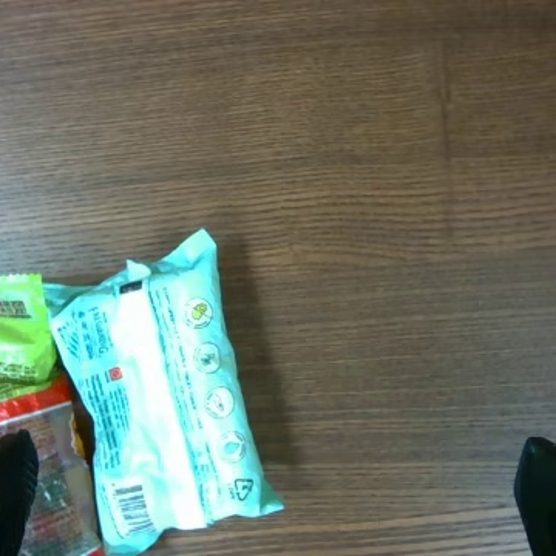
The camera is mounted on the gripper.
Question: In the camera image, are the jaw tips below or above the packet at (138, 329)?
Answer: In the camera image, the jaw tips are below the packet at (138, 329).

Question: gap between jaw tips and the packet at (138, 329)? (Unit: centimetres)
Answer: About 12.6 cm from the packet at (138, 329).

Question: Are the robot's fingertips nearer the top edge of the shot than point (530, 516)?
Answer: Yes.

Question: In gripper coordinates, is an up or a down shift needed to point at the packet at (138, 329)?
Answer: Move down.

